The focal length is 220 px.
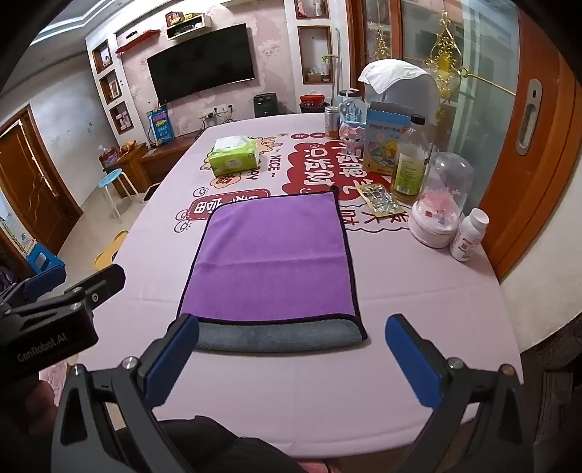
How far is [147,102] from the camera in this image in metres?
1.71

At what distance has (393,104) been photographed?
15.91 inches

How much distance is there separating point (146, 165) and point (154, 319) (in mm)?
2438

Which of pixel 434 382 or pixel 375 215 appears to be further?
pixel 375 215

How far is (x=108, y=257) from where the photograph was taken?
874mm

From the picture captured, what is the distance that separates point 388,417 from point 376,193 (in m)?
0.45

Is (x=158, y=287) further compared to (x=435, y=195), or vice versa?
(x=158, y=287)

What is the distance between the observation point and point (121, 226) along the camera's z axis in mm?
1774

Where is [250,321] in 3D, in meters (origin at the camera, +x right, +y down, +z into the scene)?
(-0.064, 0.107, 0.318)

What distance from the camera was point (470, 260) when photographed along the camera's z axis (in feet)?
1.14

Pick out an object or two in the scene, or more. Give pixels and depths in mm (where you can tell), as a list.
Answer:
- white pill bottle [468,235]: 303 mm
- glass dome [441,203]

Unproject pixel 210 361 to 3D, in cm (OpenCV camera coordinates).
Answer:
(-12.3, 16.5, 28.6)

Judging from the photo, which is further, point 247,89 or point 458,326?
point 247,89

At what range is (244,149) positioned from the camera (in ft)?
1.88

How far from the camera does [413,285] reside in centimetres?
33.3

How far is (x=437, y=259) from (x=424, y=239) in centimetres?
4.7

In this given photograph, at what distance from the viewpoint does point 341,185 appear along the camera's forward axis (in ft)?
1.71

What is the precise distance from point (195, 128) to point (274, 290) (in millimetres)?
2497
